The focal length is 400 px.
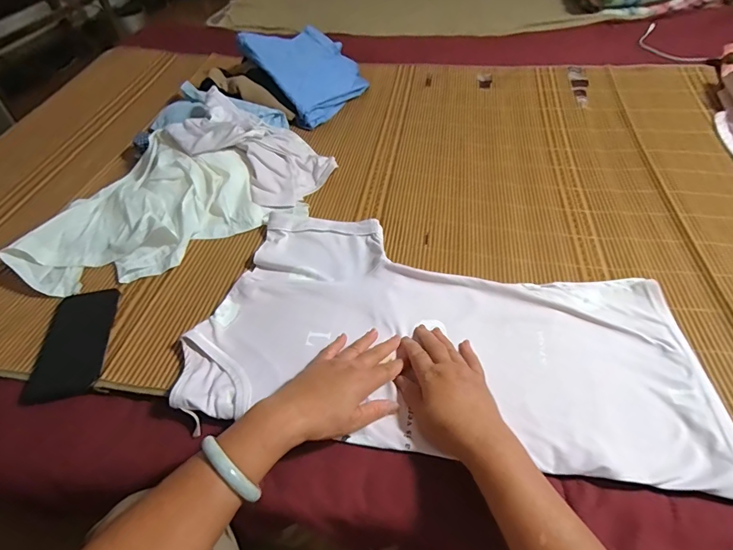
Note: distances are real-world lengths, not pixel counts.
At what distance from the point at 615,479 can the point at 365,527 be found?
0.834ft

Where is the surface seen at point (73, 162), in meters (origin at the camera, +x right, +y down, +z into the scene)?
(-0.589, -0.227, 0.805)

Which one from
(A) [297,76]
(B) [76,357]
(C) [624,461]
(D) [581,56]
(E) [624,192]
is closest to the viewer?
(C) [624,461]

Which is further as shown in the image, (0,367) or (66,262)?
(66,262)

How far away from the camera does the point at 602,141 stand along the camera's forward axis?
831mm

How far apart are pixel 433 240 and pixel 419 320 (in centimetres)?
16.2

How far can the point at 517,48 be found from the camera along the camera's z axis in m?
1.22

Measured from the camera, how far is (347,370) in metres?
0.45

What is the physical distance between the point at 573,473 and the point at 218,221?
594 mm

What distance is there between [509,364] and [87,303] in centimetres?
58.0

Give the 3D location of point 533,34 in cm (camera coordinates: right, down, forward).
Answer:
(51.2, -73.9, 123.0)

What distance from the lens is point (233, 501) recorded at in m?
0.35

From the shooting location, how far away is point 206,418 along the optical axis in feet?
1.49

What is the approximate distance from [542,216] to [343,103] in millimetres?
539

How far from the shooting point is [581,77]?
38.32 inches

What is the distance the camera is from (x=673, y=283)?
579 mm

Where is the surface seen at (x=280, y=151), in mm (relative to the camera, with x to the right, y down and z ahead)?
(-156, -223, 720)

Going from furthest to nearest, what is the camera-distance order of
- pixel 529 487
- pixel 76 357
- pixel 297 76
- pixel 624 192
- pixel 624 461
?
pixel 297 76, pixel 624 192, pixel 76 357, pixel 624 461, pixel 529 487

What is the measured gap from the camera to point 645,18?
1178mm

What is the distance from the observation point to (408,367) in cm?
48.3

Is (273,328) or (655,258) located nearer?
(273,328)

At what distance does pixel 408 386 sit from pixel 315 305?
0.17m
